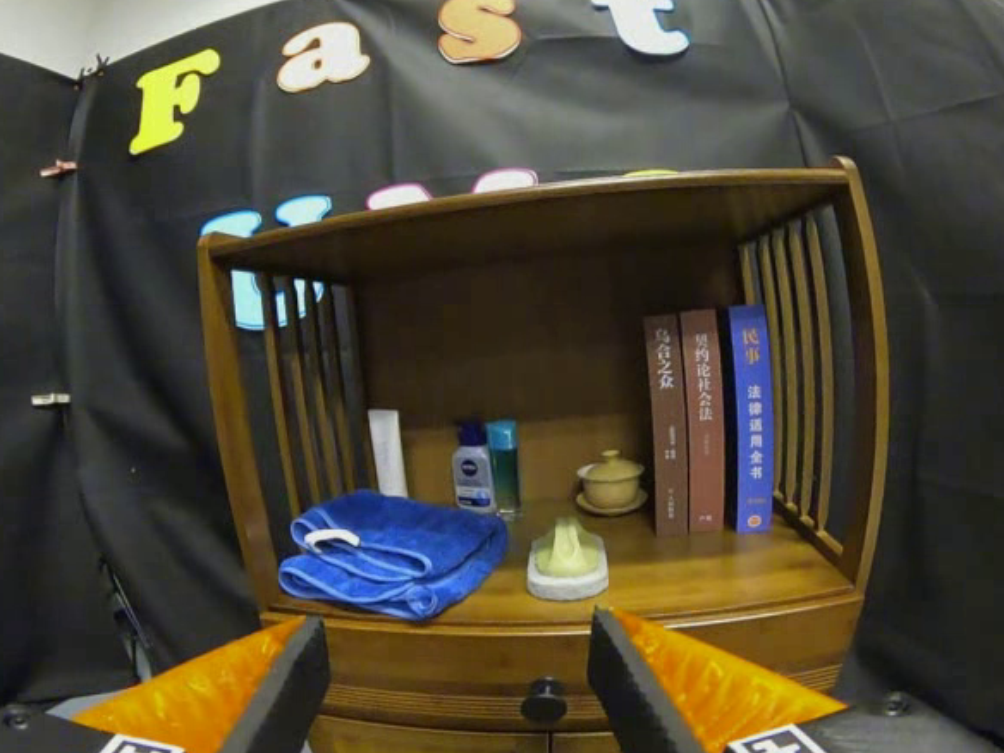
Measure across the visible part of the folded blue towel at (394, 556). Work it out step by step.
True size ≈ 19.5 cm
Endpoints: (291, 537), (489, 575)
Size in the image = sqrt((489 - 291)^2 + (575 - 537)^2) = 202 px
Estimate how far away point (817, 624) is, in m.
0.361
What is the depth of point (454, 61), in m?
1.066
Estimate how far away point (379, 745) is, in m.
0.469
